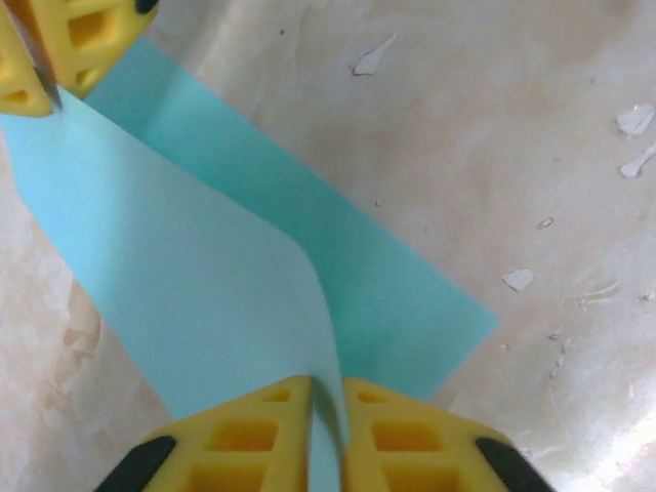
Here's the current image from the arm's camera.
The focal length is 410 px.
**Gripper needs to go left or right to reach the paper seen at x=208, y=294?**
Left, judging by the image.

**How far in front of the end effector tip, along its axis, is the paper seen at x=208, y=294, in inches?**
2.2 inches ahead.

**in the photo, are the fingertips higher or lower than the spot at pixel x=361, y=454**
The fingertips are higher in the photo.

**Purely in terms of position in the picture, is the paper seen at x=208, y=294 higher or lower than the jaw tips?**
The paper seen at x=208, y=294 is higher in the picture.

